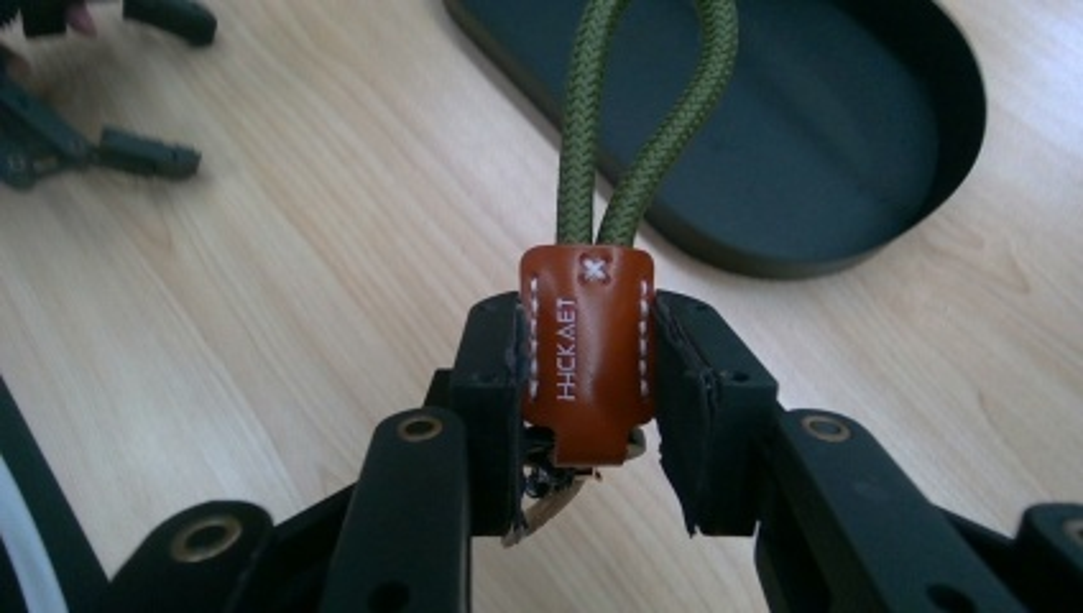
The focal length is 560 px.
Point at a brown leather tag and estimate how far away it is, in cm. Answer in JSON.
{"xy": [583, 282], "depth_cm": 9.1}
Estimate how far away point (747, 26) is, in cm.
27.7
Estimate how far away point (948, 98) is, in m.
0.246
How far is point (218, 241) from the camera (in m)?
0.274
